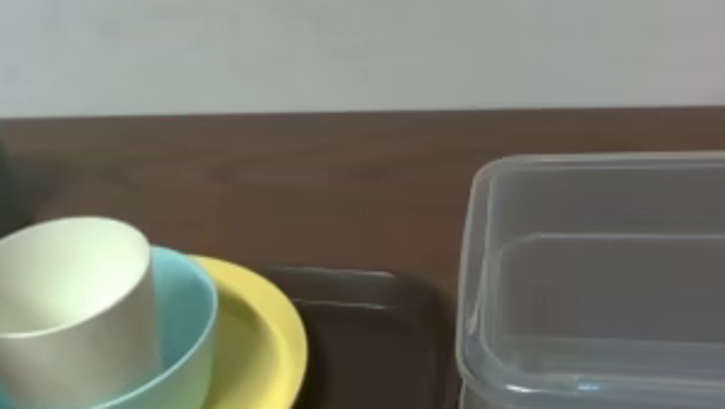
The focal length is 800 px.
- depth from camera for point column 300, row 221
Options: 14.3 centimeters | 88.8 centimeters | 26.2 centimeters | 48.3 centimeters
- 48.3 centimeters
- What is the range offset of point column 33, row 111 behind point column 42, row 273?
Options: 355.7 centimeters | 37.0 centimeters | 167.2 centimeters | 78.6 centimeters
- 37.0 centimeters
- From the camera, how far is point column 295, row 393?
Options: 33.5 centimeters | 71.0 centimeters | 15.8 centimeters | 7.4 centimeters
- 33.5 centimeters
